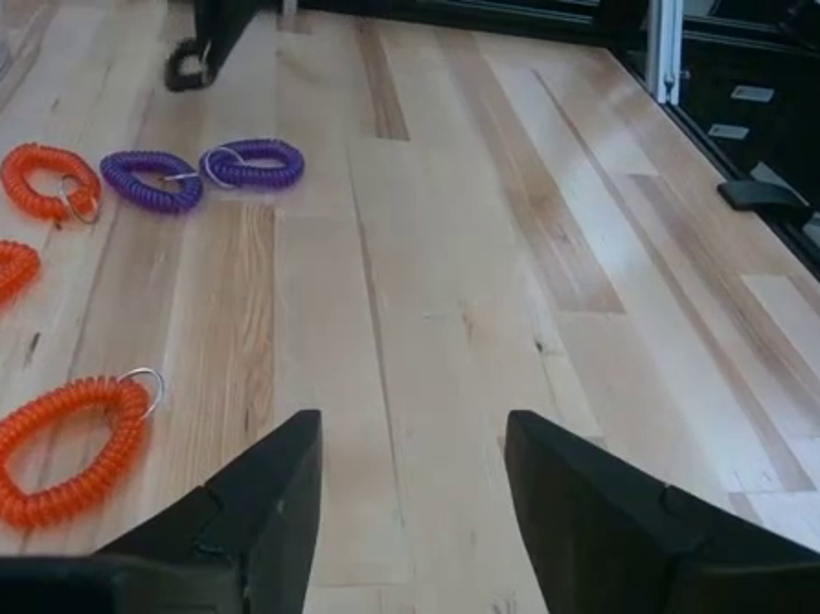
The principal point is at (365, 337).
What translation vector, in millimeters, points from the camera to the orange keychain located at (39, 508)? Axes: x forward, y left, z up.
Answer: 189, 104, -55
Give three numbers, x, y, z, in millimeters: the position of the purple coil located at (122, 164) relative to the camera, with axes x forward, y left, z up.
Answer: 319, 131, 93
